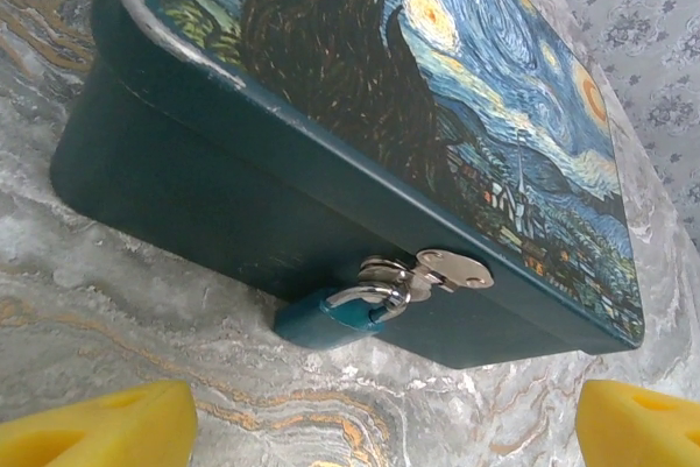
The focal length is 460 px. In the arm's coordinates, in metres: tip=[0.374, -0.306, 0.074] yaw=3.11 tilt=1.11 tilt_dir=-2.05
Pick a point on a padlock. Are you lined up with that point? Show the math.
Padlock: at (332, 317)
Spot straight below the gripper: (257, 427)
Error right in the image ~ 0.006 m
Error up in the image ~ 0.027 m
Image right, in the arm's axes = (cos(yaw), sin(yaw)) = (cos(3.11), sin(3.11)) = (-1.000, 0.032)
Image up, in the arm's axes = (-sin(yaw), cos(yaw)) = (-0.032, -1.000)
Move = error right * image right + error up * image up = 0.006 * (-1.000, 0.032) + 0.027 * (-0.032, -1.000) = (-0.007, -0.027) m
New position = tip + move = (0.374, -0.306) + (-0.007, -0.027) = (0.367, -0.333) m
Length of the move = sqrt((-0.007)**2 + (-0.027)**2) = 0.028 m
Lined up (within 0.02 m)? 0.028 >= 0.02, so no
